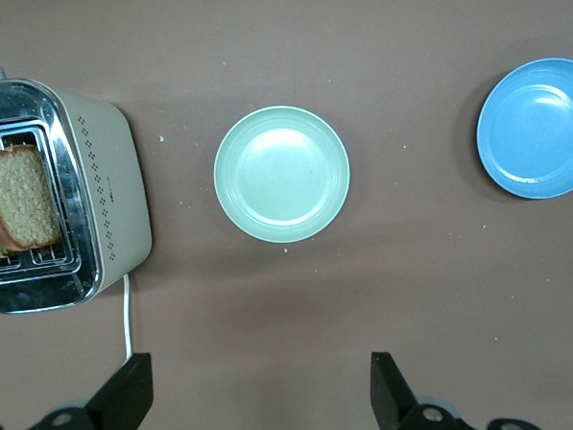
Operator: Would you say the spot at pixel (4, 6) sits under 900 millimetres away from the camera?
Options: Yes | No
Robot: Yes
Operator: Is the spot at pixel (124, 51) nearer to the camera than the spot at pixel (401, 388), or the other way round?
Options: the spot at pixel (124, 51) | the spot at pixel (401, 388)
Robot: the spot at pixel (401, 388)
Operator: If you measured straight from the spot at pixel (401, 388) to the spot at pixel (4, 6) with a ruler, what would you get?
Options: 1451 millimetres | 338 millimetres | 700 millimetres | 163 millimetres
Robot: 700 millimetres
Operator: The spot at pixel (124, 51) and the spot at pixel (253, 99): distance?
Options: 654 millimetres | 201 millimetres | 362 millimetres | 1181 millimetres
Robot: 201 millimetres
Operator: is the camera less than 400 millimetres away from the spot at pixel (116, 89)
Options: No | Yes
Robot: No
